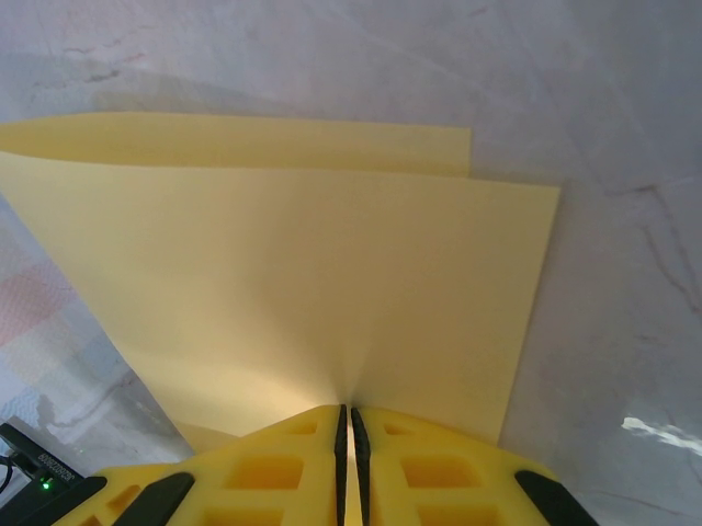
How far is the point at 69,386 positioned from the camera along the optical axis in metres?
0.208

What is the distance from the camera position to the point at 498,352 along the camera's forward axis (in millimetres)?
62

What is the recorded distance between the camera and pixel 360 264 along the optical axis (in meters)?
0.063

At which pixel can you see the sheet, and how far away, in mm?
[307,274], 69 mm

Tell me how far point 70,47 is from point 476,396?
0.089 metres

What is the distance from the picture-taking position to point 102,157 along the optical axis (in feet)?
0.242

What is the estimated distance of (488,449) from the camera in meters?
0.069

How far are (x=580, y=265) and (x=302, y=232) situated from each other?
3.7 centimetres

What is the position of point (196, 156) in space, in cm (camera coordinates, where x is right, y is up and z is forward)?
(-2.3, 1.7, 6.5)

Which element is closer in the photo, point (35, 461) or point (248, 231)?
point (248, 231)

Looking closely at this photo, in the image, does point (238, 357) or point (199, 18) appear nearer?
point (199, 18)

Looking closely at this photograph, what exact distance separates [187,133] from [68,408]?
0.783 ft

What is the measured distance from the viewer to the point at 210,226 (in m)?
0.072

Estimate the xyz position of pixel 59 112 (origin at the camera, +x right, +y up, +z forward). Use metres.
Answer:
(-0.057, 0.030, 0.085)

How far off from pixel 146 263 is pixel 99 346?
0.085 metres

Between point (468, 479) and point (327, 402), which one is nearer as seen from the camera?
point (468, 479)

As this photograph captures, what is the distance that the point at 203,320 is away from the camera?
0.093m

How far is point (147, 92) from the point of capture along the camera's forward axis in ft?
0.227
